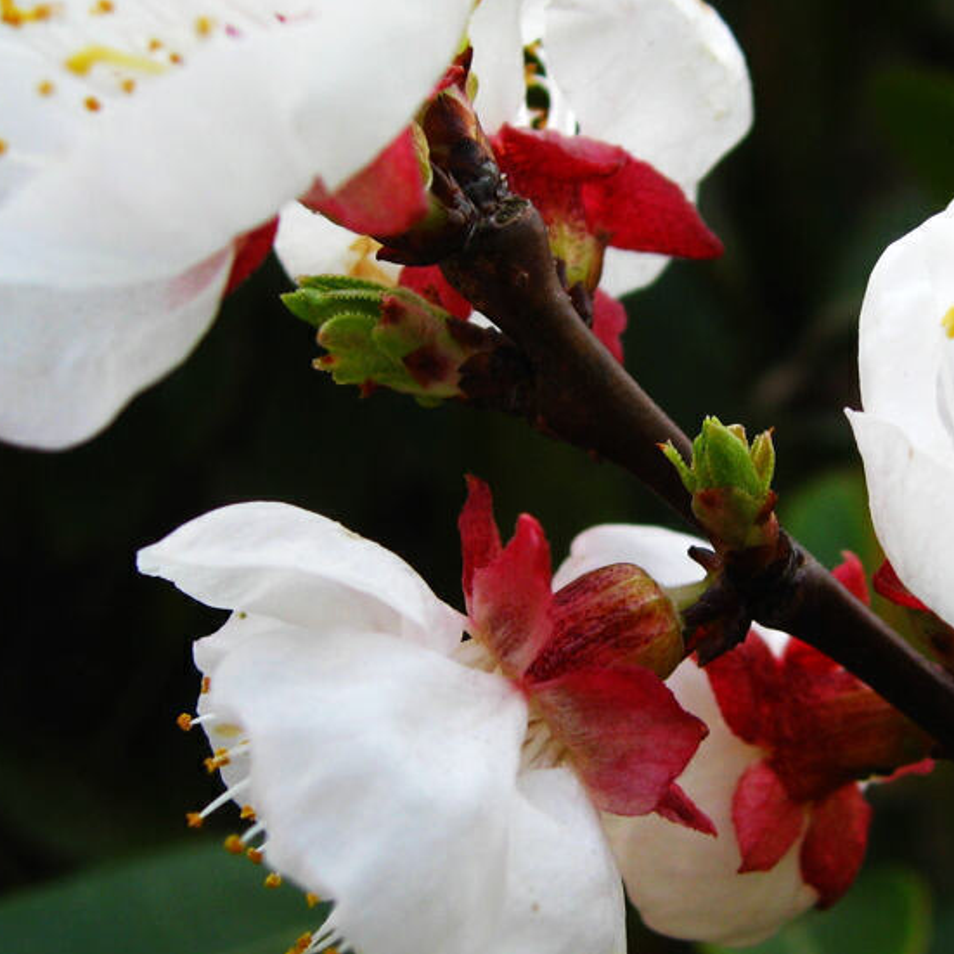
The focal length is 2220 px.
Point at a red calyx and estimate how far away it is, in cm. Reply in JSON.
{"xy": [584, 663], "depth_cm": 7.5}
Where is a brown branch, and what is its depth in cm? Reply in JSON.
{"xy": [636, 445], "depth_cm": 7.5}
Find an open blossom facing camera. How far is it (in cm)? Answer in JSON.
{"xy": [137, 59], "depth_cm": 7.5}
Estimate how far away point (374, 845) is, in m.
0.069
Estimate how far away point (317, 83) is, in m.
0.065
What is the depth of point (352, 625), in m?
0.075
